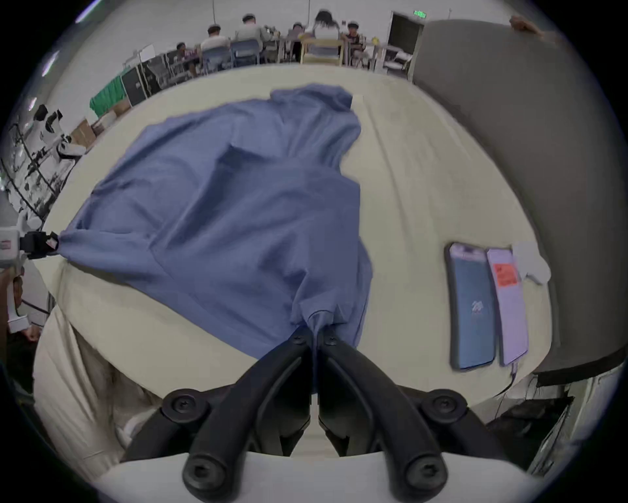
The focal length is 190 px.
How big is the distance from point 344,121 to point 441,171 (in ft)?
0.69

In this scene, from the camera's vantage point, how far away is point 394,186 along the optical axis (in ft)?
0.81

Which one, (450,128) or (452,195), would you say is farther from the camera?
(450,128)

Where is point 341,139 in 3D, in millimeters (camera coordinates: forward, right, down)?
(289, 49, -198)

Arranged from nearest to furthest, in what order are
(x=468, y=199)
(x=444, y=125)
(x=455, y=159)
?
(x=468, y=199) → (x=455, y=159) → (x=444, y=125)

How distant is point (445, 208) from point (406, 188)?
0.229 ft

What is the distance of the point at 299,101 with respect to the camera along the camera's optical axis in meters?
0.32

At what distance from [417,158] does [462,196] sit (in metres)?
0.11

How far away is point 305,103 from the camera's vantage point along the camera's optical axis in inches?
12.66

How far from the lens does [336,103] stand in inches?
12.98

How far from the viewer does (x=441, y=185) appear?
0.26 m

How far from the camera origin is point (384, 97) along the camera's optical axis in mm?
429

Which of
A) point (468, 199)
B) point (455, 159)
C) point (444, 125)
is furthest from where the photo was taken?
point (444, 125)

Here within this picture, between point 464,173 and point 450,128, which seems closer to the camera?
point 464,173

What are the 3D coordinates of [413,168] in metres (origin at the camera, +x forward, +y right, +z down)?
(0.268, 0.170, -0.143)

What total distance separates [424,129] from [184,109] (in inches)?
28.29

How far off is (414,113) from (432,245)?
0.45m

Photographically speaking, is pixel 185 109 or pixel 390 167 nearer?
pixel 390 167

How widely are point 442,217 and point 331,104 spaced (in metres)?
0.33

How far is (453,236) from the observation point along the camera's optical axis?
213mm

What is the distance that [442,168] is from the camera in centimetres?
27.5

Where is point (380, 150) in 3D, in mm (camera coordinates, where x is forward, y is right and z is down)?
(283, 118, -179)

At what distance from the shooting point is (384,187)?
0.809 ft
